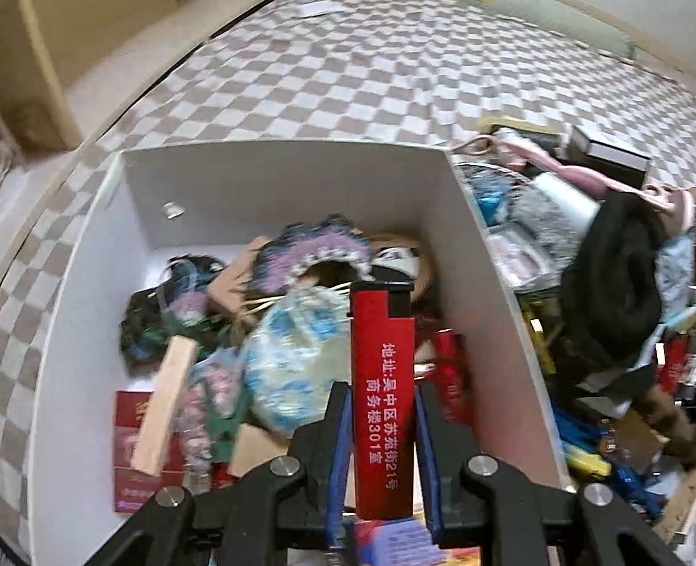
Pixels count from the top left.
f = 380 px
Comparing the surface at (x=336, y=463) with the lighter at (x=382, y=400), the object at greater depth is the lighter at (x=382, y=400).
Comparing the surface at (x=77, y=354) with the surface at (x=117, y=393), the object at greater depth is the surface at (x=117, y=393).
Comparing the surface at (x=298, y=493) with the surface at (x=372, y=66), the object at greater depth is the surface at (x=372, y=66).
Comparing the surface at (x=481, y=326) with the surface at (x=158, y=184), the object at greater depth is the surface at (x=158, y=184).
